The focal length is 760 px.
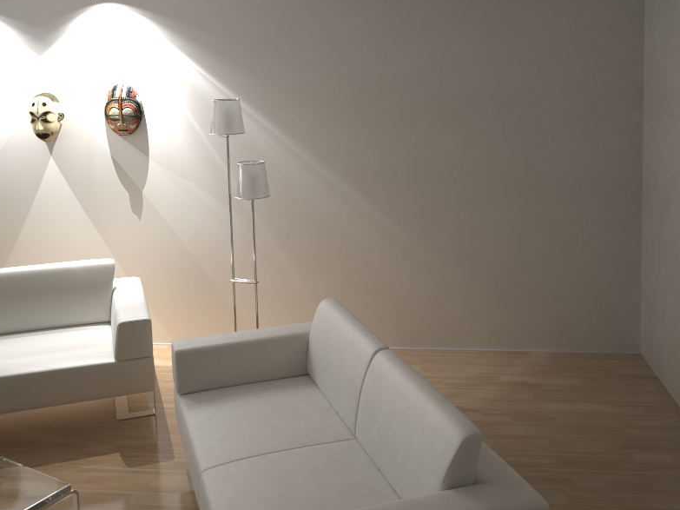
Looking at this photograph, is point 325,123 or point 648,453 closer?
point 648,453

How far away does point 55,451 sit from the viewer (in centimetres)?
388

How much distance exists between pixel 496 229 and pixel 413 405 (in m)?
2.39

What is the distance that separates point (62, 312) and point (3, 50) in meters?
1.86

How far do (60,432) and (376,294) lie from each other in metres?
2.03

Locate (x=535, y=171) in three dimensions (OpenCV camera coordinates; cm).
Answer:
(121, -52, 470)

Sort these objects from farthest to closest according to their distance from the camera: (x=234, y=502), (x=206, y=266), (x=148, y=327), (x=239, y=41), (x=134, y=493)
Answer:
(x=206, y=266), (x=239, y=41), (x=148, y=327), (x=134, y=493), (x=234, y=502)

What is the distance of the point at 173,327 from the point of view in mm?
5238

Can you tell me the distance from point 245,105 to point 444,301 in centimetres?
179

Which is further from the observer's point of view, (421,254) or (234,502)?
(421,254)

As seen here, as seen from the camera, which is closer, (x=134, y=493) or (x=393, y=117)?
(x=134, y=493)

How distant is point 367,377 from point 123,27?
9.93 ft

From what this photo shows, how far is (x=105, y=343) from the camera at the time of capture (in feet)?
13.7

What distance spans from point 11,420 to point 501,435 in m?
2.57

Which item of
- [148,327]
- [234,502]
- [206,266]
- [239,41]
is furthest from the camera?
[206,266]

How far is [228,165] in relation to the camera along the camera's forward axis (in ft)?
14.4

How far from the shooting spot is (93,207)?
16.7 ft

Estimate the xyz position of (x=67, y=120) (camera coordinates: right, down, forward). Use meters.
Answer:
(-1.81, -0.89, 4.97)

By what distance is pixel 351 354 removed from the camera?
126 inches

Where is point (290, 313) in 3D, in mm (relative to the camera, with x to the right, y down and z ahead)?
(-326, 375, 5113)

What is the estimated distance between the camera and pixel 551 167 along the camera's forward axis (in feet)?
15.4

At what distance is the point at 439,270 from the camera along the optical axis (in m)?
4.93

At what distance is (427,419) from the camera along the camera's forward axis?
2.54 meters
